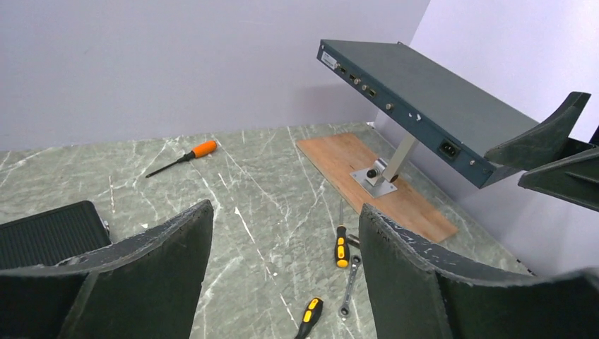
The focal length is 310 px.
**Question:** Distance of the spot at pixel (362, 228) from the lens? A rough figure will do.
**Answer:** 14 centimetres

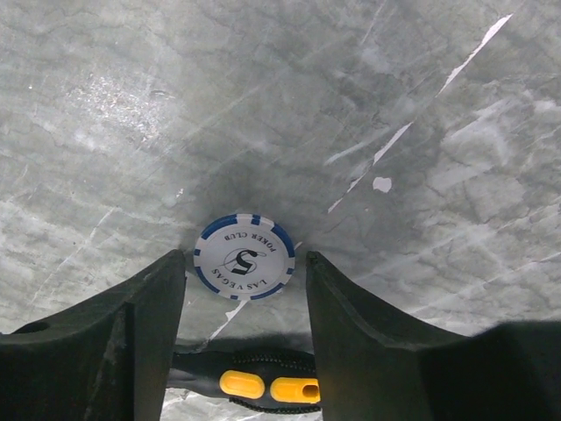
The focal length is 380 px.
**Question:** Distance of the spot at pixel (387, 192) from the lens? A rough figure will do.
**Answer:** 14 centimetres

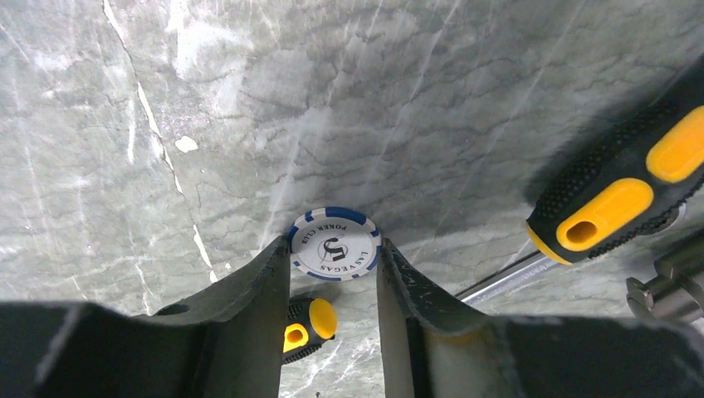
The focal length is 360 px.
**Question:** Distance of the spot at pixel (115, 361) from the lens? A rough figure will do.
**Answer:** 4 centimetres

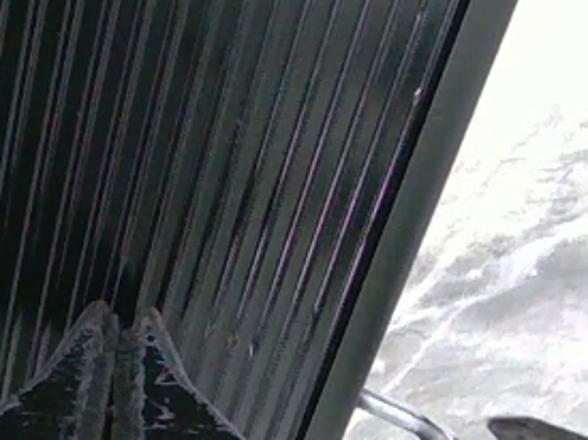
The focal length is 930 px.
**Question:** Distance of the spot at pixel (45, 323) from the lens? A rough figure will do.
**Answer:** 14 centimetres

